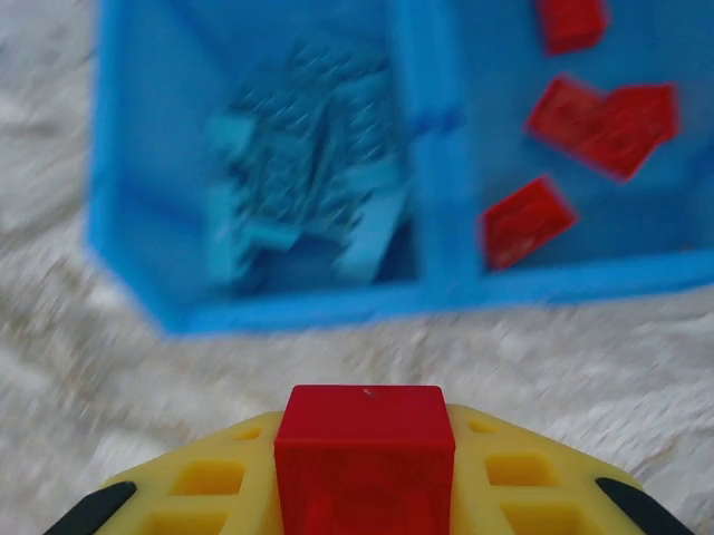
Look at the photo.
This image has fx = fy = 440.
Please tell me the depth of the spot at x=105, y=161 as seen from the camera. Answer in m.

Maybe 0.189 m.

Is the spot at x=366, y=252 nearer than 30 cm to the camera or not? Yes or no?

yes

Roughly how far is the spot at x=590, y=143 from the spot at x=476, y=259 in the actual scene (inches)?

It's about 4.7 in.

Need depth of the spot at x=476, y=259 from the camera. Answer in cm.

It's about 18.1 cm away.

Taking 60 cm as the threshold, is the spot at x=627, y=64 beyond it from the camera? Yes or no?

no

